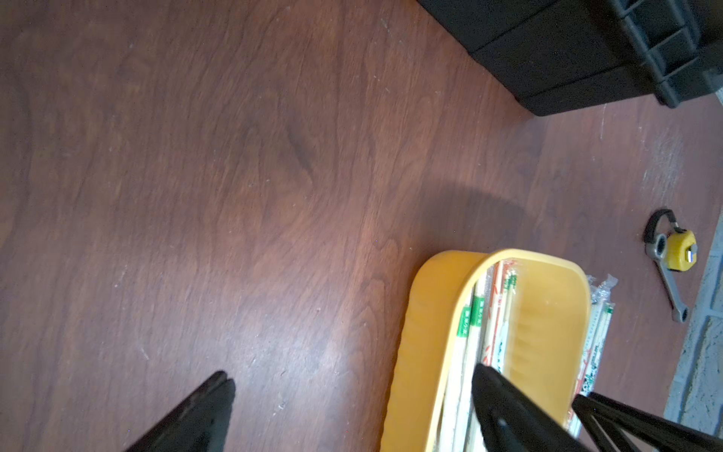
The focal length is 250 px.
Should the gripper move to the right or to the left in order to line up with the black toolbox near [573, 54]?
Answer:
right
With respect to the image's vertical axis, is the black toolbox near [573, 54] displaced down or up from the shallow yellow plastic tray near [548, 327]?
Answer:
up
Is the gripper to the left or right of the shallow yellow plastic tray near [548, 327] in the image?
Answer:
left
Advancing 2 inches: do the gripper fingertips stop short of the shallow yellow plastic tray near [548, 327]? (Y/N)
Answer:
Y.
